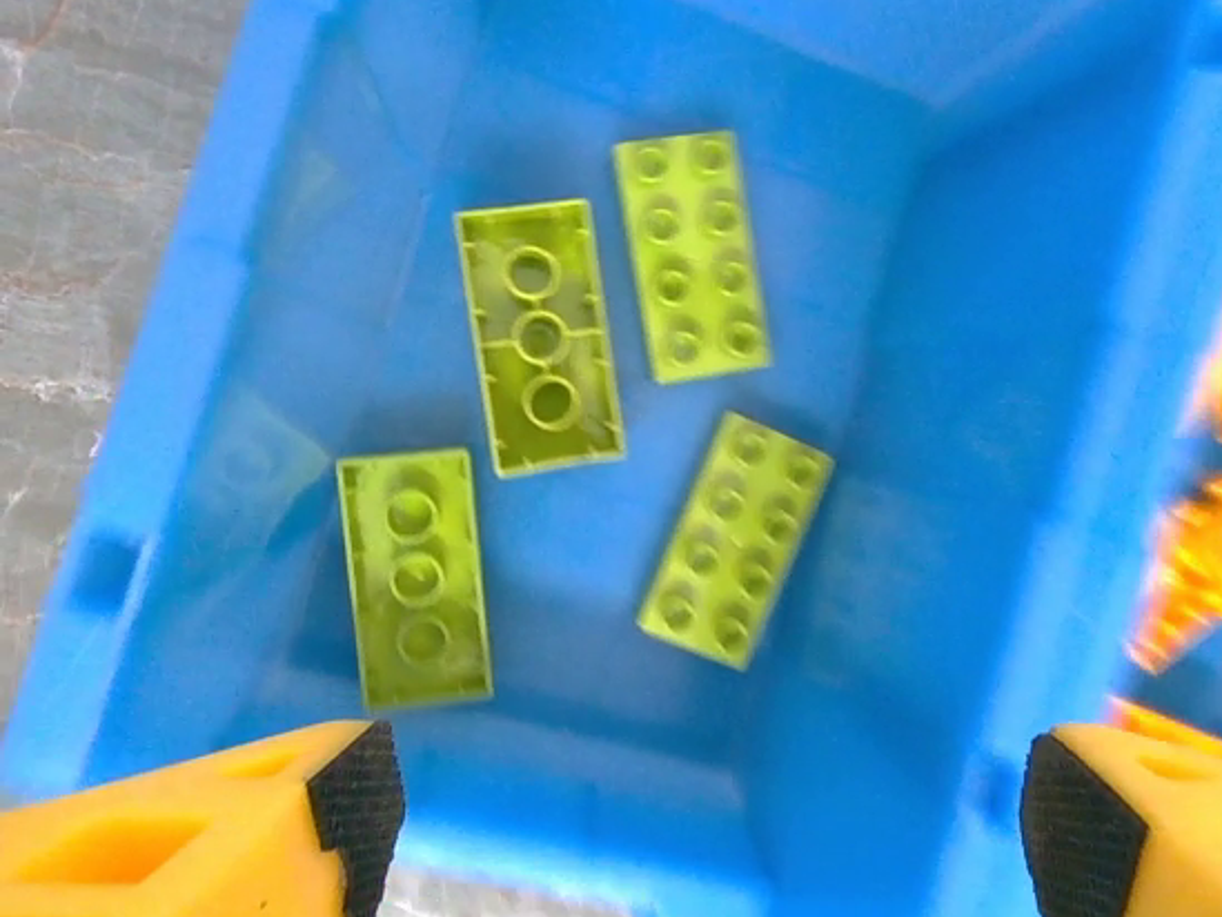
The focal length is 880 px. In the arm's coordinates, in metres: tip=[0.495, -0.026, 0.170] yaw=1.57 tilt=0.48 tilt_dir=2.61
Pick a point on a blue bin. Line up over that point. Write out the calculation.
Blue bin: pixel (1007, 114)
Where the gripper would land: (578, 548)
Offset right in the picture: about 0.101 m
Offset up in the picture: about 0.108 m
Picture right, in the arm's axes = (cos(yaw), sin(yaw)) = (cos(1.57), sin(1.57)) = (0.001, 1.000)
Picture up, in the arm's axes = (-sin(yaw), cos(yaw)) = (-1.000, 0.001)
Move = offset right * picture right + offset up * picture up = 0.101 * (0.001, 1.000) + 0.108 * (-1.000, 0.001) = (-0.108, 0.101) m
Target = tip + move = (0.495, -0.026) + (-0.108, 0.101) = (0.387, 0.075) m
Distance to move = sqrt((-0.108)^2 + 0.101^2) = 0.148 m
Already lined up (within 0.02 m)? 0.148 >= 0.02, so no
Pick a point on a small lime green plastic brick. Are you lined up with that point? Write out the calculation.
Small lime green plastic brick: pixel (760, 484)
Where the gripper would land: (578, 548)
Offset right in the picture: about 0.048 m
Offset up in the picture: about 0.017 m
Picture right, in the arm's axes = (cos(yaw), sin(yaw)) = (cos(1.57), sin(1.57)) = (0.001, 1.000)
Picture up, in the arm's axes = (-sin(yaw), cos(yaw)) = (-1.000, 0.001)
Move = offset right * picture right + offset up * picture up = 0.048 * (0.001, 1.000) + 0.017 * (-1.000, 0.001) = (-0.017, 0.048) m
Target = tip + move = (0.495, -0.026) + (-0.017, 0.048) = (0.478, 0.022) m
Distance to move = sqrt((-0.017)^2 + 0.048^2) = 0.051 m
Lined up (within 0.02 m)? 0.051 >= 0.02, so no
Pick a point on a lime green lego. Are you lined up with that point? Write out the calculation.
Lime green lego: pixel (680, 183)
Where the gripper would land: (578, 548)
Offset right in the picture: about 0.027 m
Offset up in the picture: about 0.097 m
Picture right, in the arm's axes = (cos(yaw), sin(yaw)) = (cos(1.57), sin(1.57)) = (0.001, 1.000)
Picture up, in the arm's axes = (-sin(yaw), cos(yaw)) = (-1.000, 0.001)
Move = offset right * picture right + offset up * picture up = 0.027 * (0.001, 1.000) + 0.097 * (-1.000, 0.001) = (-0.097, 0.027) m
Target = tip + move = (0.495, -0.026) + (-0.097, 0.027) = (0.398, 0.001) m
Distance to move = sqrt((-0.097)^2 + 0.027^2) = 0.101 m
Lined up (within 0.02 m)? 0.101 >= 0.02, so no
